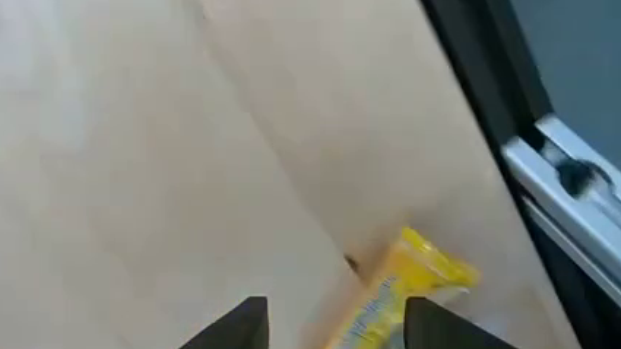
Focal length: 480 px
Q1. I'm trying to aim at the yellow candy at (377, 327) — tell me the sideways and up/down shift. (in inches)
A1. 0.5 right; 0.7 down

